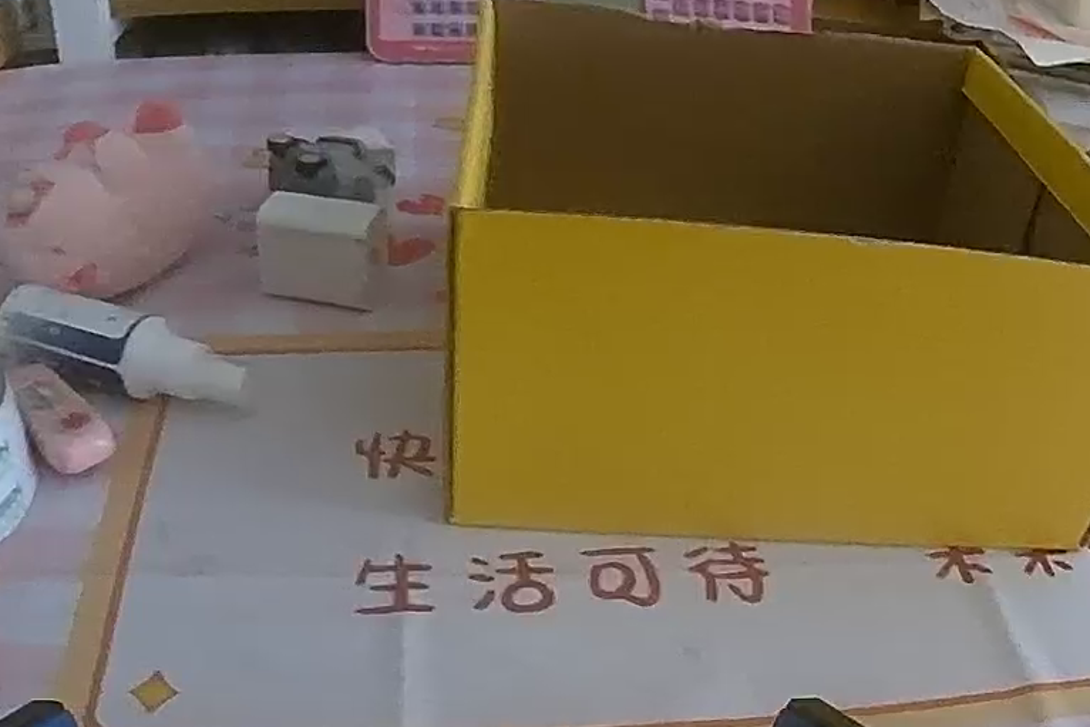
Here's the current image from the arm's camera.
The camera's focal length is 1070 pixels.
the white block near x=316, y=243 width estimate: 0.056 m
